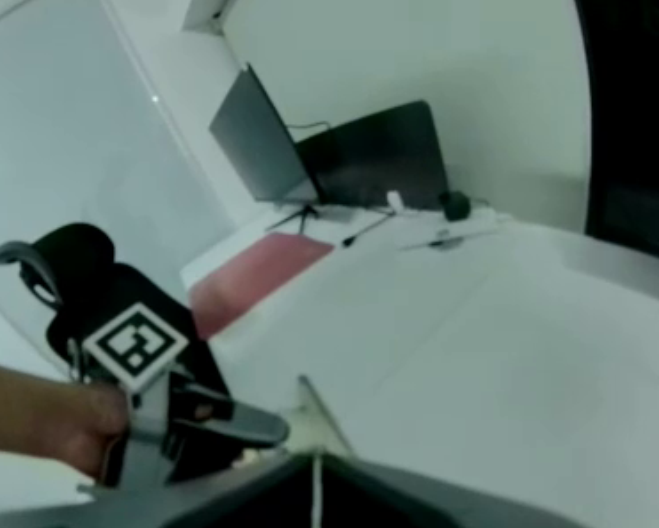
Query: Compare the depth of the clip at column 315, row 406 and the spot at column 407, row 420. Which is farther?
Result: clip at column 315, row 406
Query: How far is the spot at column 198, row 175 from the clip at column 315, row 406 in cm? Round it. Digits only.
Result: 129
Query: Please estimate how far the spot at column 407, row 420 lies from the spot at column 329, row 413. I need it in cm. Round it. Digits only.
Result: 9
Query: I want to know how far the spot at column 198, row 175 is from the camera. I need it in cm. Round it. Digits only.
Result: 124
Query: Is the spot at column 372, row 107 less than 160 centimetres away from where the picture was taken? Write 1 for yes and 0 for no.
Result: 1
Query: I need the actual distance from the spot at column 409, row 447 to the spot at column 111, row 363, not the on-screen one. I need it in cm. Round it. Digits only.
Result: 28
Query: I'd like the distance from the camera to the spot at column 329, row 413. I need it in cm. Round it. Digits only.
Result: 28
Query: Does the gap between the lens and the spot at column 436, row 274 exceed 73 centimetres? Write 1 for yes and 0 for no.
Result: 0
